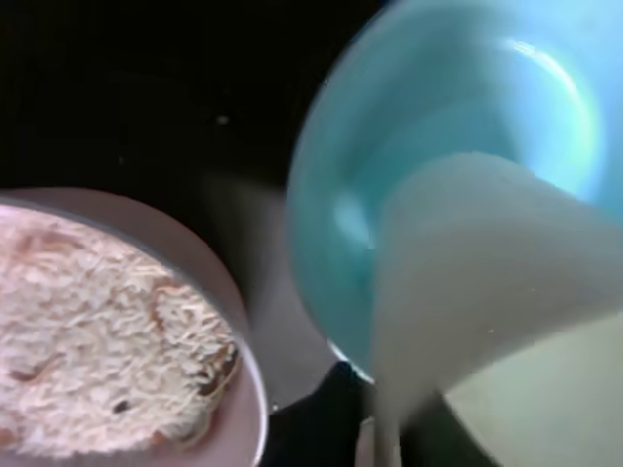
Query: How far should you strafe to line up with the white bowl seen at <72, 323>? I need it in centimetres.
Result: left by 9.1 cm
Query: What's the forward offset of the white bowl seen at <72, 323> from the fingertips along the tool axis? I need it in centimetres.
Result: 3.2 cm
